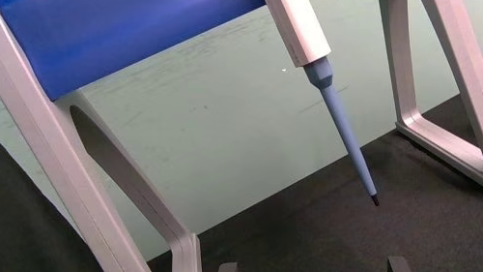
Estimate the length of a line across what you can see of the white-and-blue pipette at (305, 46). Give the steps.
Real size ≈ 2.4 cm
Endpoints: (290, 54), (325, 37)
Size in pixels = √((325 - 290)² + (54 - 37)²) = 39 px
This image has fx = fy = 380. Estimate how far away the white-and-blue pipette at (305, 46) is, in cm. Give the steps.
Distance = focal length × real size / size in pixels = 380 × 2.4 / 39 = 23.4 cm
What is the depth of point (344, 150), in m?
0.797
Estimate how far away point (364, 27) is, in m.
0.735
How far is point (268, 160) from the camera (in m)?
0.749
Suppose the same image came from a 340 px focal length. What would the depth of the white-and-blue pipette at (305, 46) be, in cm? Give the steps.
Distance = focal length × real size / size in pixels = 340 × 2.4 / 39 = 20.9 cm
